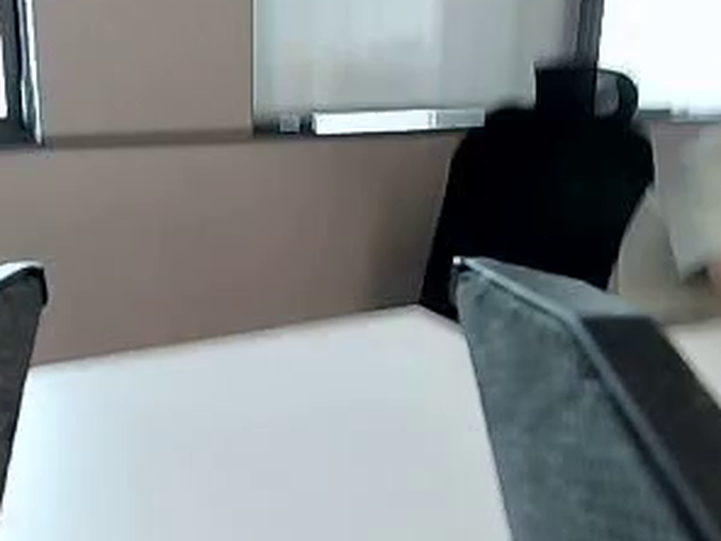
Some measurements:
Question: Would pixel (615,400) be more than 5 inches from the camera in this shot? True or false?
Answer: false

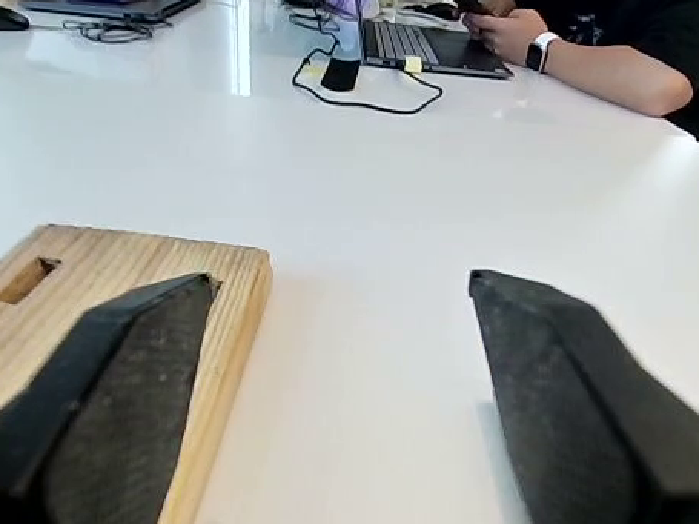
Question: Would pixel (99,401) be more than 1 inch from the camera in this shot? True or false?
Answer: true

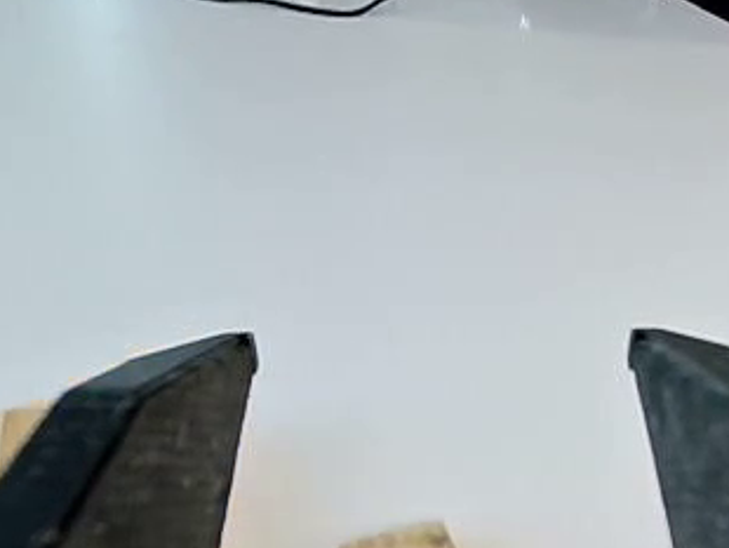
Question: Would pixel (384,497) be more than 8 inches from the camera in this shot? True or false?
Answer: false

